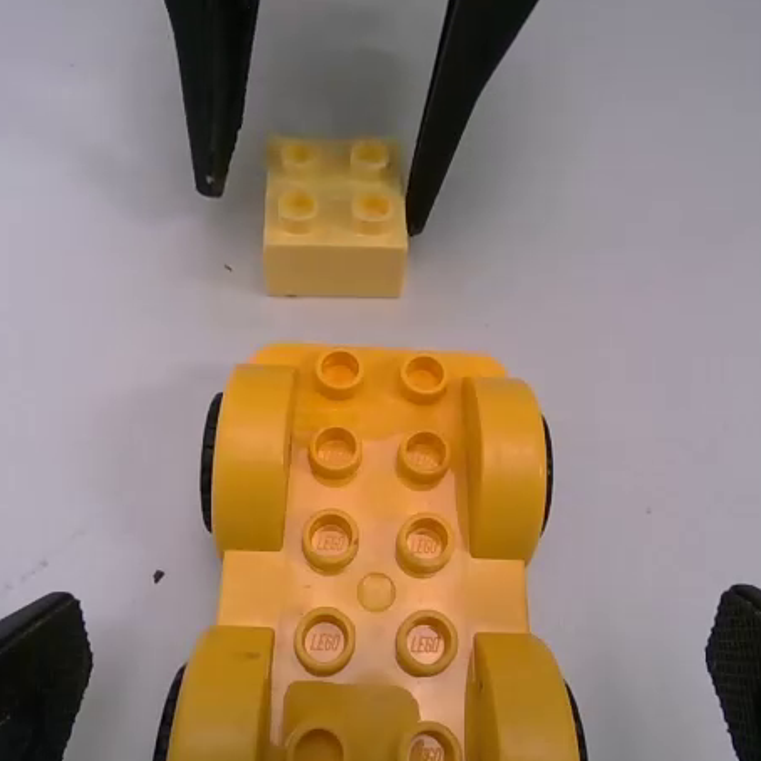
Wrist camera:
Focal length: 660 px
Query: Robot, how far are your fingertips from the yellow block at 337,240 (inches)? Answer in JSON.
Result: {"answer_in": 3.4}
